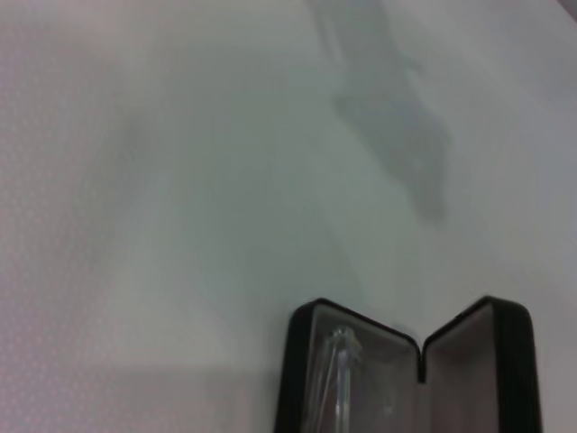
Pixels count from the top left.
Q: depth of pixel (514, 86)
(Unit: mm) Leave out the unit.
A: 417
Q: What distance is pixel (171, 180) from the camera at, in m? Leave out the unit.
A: 0.204
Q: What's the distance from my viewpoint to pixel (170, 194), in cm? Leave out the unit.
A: 20.1
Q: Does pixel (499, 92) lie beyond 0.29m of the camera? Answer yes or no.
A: Yes
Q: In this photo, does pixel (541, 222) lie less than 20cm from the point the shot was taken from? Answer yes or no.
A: No
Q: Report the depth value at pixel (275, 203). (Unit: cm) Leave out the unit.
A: 23.0
